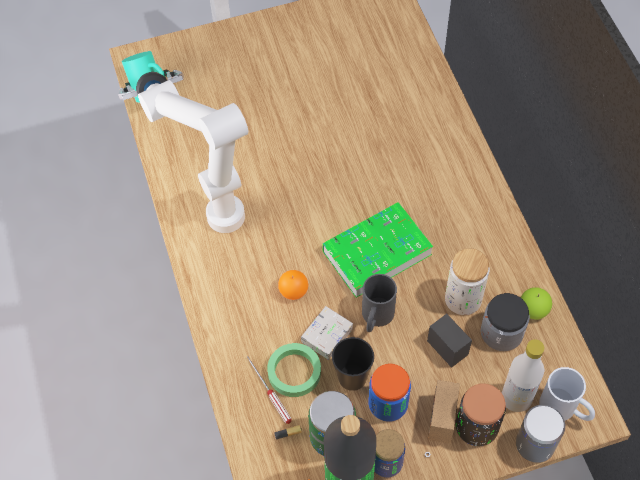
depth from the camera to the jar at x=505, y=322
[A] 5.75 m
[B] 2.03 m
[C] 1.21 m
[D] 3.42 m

[B]

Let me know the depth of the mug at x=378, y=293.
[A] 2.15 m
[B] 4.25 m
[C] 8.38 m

[A]

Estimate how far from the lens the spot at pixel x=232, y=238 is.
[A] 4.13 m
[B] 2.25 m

[B]

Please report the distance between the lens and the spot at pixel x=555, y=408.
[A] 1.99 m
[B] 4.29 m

[A]

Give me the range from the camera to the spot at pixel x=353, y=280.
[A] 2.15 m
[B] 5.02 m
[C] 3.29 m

[A]

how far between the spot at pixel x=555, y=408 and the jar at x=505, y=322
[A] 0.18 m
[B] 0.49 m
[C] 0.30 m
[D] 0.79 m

[A]

